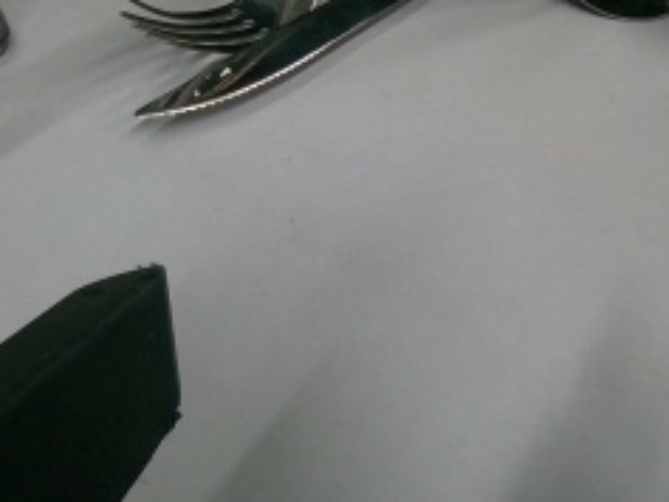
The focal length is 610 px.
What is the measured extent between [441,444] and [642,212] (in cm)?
8.3

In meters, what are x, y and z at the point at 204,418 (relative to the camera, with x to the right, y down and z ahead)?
(-0.024, 0.032, 0.121)

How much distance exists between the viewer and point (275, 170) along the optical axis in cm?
15.7

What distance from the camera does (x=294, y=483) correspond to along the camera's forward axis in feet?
0.375

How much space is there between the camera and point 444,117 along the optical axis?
16.9 cm

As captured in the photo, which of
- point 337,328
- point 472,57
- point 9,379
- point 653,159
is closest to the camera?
point 9,379

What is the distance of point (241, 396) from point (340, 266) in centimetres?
3.6

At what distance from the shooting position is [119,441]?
0.260ft

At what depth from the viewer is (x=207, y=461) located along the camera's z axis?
11.7 cm

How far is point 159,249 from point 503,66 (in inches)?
4.45

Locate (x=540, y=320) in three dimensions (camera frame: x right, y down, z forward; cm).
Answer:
(4.6, 1.6, 13.3)

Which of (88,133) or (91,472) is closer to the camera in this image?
(91,472)

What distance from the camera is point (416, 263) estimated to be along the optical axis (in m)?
0.141

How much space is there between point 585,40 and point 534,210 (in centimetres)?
7.7

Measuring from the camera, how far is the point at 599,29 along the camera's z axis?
194 mm

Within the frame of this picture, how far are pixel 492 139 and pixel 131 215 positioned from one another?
94mm

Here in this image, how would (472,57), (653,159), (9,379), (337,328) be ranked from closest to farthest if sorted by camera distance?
(9,379) < (337,328) < (653,159) < (472,57)

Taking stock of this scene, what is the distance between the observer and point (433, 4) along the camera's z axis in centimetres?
19.9

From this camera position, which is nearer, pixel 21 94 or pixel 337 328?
pixel 337 328

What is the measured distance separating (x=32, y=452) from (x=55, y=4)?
167 mm

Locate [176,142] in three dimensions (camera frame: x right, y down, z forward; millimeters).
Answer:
(-39, -28, 162)

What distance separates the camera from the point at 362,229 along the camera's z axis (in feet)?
0.481

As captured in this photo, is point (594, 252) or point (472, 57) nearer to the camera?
point (594, 252)
